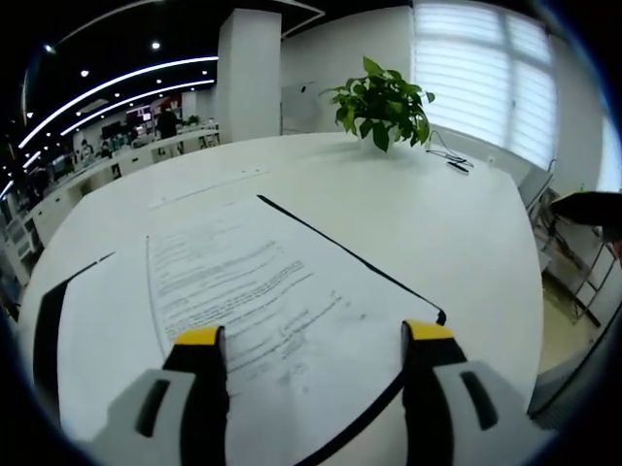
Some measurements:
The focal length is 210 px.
Prompt: Depth to the surface at [285, 184], please. (Unit: metres) Use a full sentence.
Response: Seen from the camera, the surface at [285, 184] lies at a depth of 0.377 metres.

Prompt: What's the distance from my viewpoint to the surface at [364, 341], in metres? Use a full sentence.
Response: From the viewpoint of this photo, the surface at [364, 341] is 0.120 metres away.

Prompt: I'd like the distance from the camera to the surface at [476, 293]. (Unit: metres) Use a full sentence.
Response: The surface at [476, 293] has a depth from the camera of 0.158 metres.

Prompt: Find which of the surface at [211, 73] and the surface at [328, 73] lies farther from the camera. Use a full sentence.
Response: Between the surface at [211, 73] and the surface at [328, 73], the object deeper in the scene is the surface at [211, 73].

Prompt: Is the surface at [237, 108] nearer to the camera than the surface at [255, 156], or the other way round? Use a full sentence.
Response: In the depth comparison of the surface at [255, 156] and the surface at [237, 108], the closer one is the surface at [255, 156].

Prompt: Taking depth into account, what's the distance between the surface at [476, 293] and the surface at [237, 108], in metres? Use a full sentence.
Response: The direct distance between the surface at [476, 293] and the surface at [237, 108] works out to 2.805 metres.

